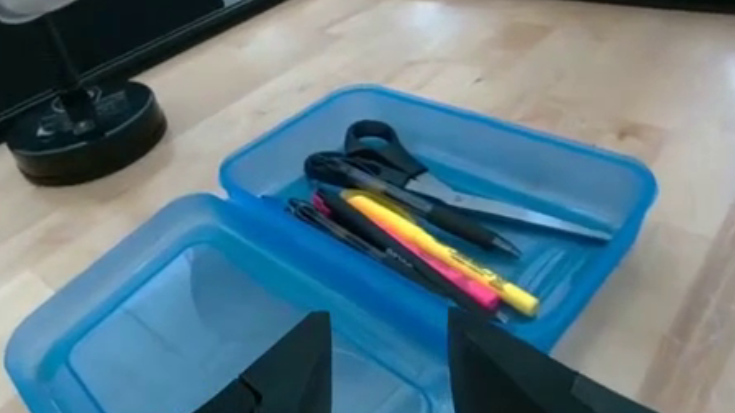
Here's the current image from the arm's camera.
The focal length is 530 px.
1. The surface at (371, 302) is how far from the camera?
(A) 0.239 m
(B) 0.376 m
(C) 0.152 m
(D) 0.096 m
A
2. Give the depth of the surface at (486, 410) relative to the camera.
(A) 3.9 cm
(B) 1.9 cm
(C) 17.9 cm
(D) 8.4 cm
D
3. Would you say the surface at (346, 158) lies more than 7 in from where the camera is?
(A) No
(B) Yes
B
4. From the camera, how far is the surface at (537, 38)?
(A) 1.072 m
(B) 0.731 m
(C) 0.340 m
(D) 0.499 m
D
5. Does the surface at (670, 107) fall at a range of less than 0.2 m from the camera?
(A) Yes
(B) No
B
